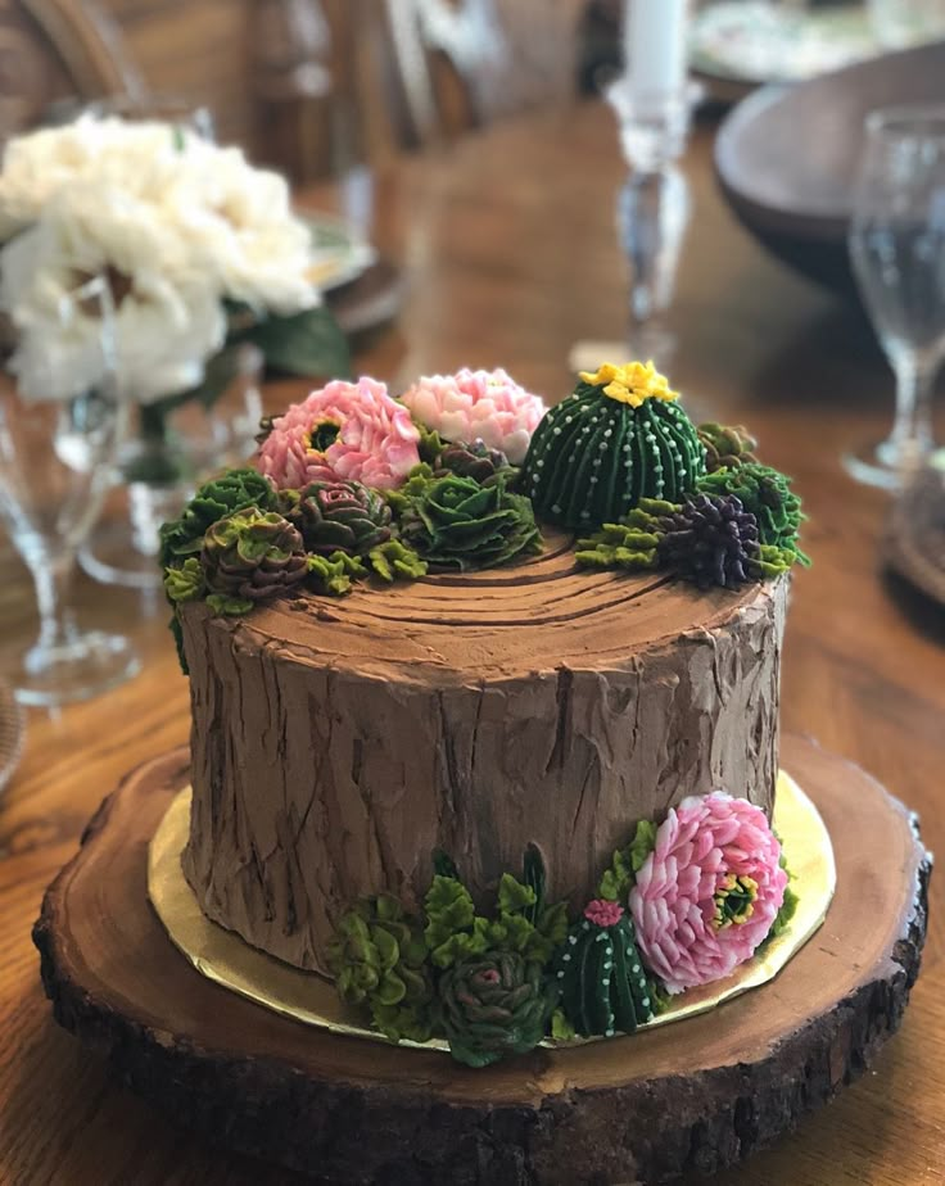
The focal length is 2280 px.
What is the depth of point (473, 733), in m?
0.73
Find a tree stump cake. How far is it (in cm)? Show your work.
Location: (465, 732)
Opposite edges: (198, 799), (778, 660)
Apparent span = √((778 − 198)² + (799 − 660)²) = 596 px
Real span ≈ 19.5 cm
Distance from the camera = focal length × real span ÷ apparent span = 2280 × 19.5 ÷ 596 = 74.6 cm
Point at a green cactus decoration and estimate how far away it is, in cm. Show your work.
Location: (611, 451)
Opposite edges: (524, 493), (684, 413)
Apparent span = √((684 − 524)² + (493 − 413)²) = 179 px
Real span ≈ 6.2 cm
Distance from the camera = focal length × real span ÷ apparent span = 2280 × 6.2 ÷ 179 = 79.0 cm
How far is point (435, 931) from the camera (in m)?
0.74
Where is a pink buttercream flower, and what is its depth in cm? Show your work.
Location: (708, 891)
Opposite edges: (672, 991), (738, 799)
Apparent span = √((738 − 672)² + (991 − 799)²) = 203 px
Real span ≈ 6.8 cm
Distance from the camera = focal length × real span ÷ apparent span = 2280 × 6.8 ÷ 203 = 76.4 cm
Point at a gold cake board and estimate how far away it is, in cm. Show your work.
Location: (338, 1017)
Opposite edges: (179, 945), (826, 909)
Apparent span = √((826 − 179)² + (945 − 909)²) = 648 px
Real span ≈ 22.5 cm
Distance from the camera = focal length × real span ÷ apparent span = 2280 × 22.5 ÷ 648 = 79.2 cm
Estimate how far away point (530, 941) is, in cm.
74.6
